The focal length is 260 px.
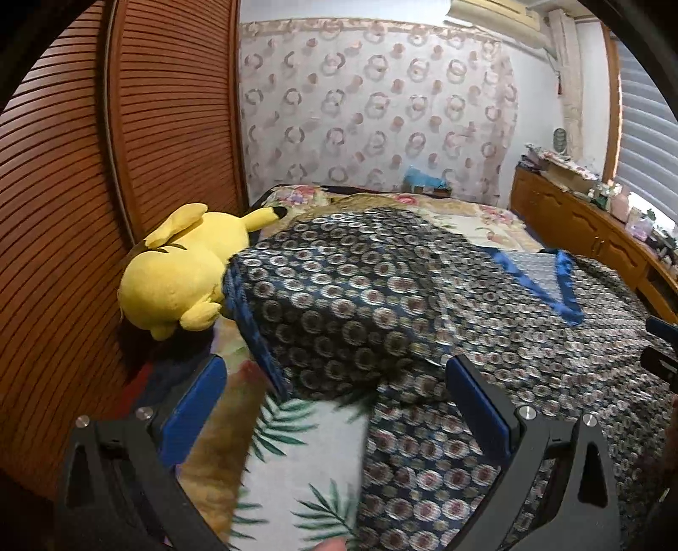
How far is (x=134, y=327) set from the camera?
49.7 centimetres

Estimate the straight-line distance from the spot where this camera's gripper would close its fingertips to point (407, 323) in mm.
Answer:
64

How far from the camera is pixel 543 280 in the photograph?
291mm

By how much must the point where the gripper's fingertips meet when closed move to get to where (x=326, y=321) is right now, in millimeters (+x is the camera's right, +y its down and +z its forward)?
(-6, -8, 45)

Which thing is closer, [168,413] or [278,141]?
[168,413]

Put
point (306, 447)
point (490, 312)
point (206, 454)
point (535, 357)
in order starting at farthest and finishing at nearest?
point (206, 454) > point (490, 312) > point (535, 357) > point (306, 447)

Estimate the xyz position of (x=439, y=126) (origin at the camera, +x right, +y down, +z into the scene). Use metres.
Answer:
(0.794, -1.188, 1.631)

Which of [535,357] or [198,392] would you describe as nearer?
[198,392]

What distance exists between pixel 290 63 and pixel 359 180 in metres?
1.103

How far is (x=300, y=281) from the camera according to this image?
0.196 meters

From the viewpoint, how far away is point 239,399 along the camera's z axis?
1.340 ft

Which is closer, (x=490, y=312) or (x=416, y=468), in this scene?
(x=416, y=468)

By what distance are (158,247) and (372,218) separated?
0.453m

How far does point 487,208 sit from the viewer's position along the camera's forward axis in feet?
4.268

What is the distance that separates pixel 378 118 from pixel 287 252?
1.892m

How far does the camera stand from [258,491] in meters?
0.120

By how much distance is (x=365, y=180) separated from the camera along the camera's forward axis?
193.3 cm

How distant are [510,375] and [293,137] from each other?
2023 mm

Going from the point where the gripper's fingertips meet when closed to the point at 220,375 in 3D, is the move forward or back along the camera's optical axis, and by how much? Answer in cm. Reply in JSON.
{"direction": "back", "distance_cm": 2.9}

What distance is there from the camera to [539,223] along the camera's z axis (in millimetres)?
1499

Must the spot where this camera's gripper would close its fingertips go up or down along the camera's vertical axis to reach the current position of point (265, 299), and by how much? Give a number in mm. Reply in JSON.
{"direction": "up", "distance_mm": 22}

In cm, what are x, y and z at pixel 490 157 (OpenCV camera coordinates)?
(125.1, -100.4, 167.8)

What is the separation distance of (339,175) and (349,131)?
364 millimetres

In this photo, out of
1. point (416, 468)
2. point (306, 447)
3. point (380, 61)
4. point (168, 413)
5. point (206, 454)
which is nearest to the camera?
point (168, 413)

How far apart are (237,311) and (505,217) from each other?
60.64 inches

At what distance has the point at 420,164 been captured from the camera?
71.59 inches

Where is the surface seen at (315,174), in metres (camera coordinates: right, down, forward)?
(-0.162, -0.838, 1.923)
